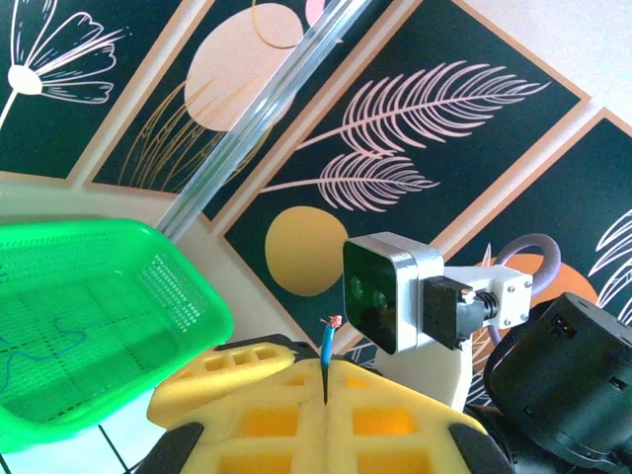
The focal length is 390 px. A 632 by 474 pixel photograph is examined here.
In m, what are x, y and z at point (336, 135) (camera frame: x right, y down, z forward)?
(0.042, -0.195, 0.735)

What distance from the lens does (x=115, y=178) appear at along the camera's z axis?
663mm

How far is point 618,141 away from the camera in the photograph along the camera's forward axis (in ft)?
1.879

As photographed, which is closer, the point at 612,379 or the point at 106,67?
the point at 612,379

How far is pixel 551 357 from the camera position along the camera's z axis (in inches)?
6.86

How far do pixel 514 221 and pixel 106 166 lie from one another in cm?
66.7

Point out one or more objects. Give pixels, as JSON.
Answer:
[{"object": "blue wire", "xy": [327, 346]}]

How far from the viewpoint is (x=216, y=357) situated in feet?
0.574

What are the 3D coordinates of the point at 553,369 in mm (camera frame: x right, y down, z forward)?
(107, 58, 172)

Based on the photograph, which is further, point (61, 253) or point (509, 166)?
point (509, 166)

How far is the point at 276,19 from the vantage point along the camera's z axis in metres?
0.638

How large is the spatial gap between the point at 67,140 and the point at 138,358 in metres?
0.330

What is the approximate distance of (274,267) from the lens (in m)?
0.792

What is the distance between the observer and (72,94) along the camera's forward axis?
1.629 ft

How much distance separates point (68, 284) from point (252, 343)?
0.521 m

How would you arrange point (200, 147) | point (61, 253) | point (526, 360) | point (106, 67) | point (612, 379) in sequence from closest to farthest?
point (612, 379), point (526, 360), point (106, 67), point (61, 253), point (200, 147)

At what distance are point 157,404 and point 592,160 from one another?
67.4 centimetres

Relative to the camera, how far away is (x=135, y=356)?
57.9 cm
